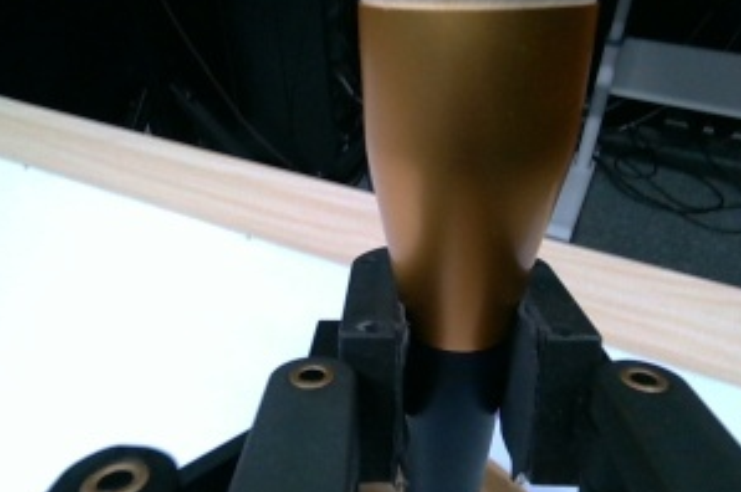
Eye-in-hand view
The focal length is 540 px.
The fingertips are 0.14 m off the table.
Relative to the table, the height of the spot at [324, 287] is 0.00 m.
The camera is 0.22 m above the table.
